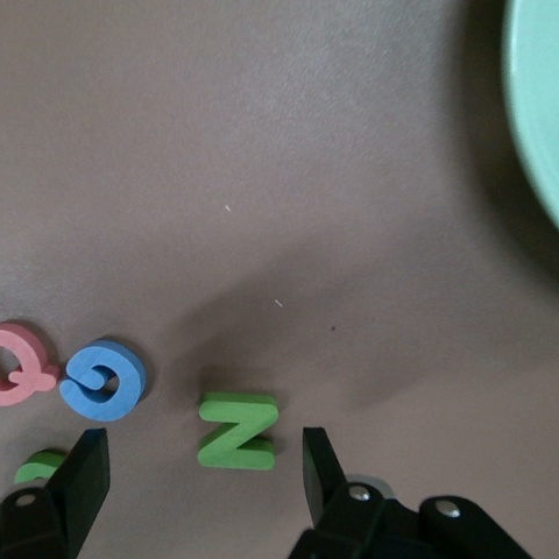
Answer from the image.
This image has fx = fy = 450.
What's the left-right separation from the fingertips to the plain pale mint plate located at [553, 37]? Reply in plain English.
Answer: With respect to the gripper tips, the lateral displacement of the plain pale mint plate located at [553, 37] is 0.121 meters to the right.
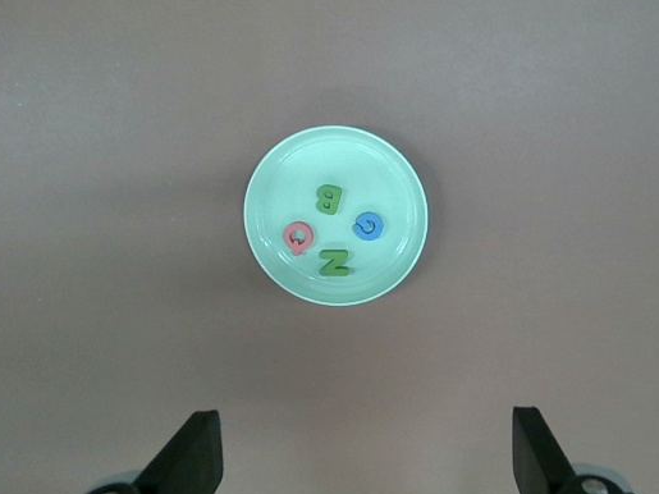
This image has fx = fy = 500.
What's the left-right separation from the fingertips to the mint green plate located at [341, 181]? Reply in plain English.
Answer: With respect to the gripper tips, the lateral displacement of the mint green plate located at [341, 181] is 0.050 meters to the left.
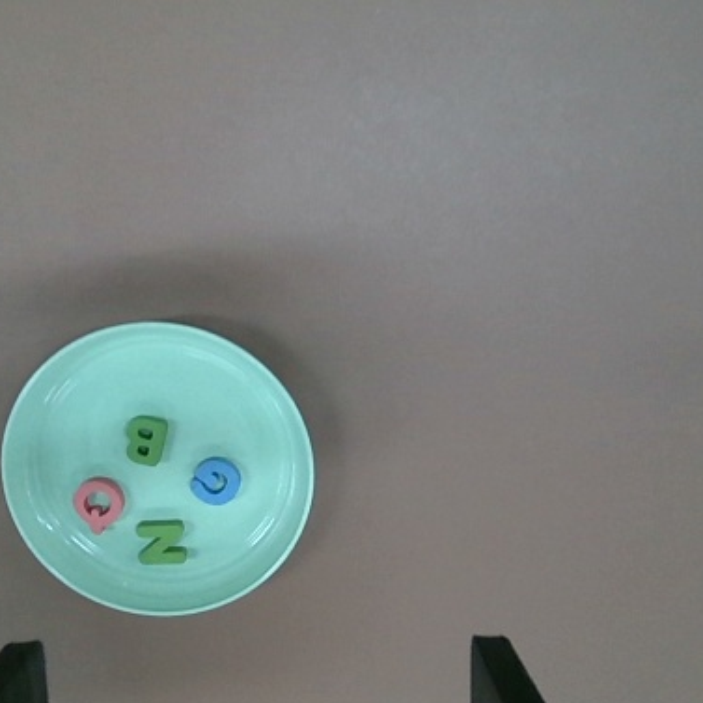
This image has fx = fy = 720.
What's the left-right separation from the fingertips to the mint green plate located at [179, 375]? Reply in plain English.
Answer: With respect to the gripper tips, the lateral displacement of the mint green plate located at [179, 375] is 0.068 meters to the left.
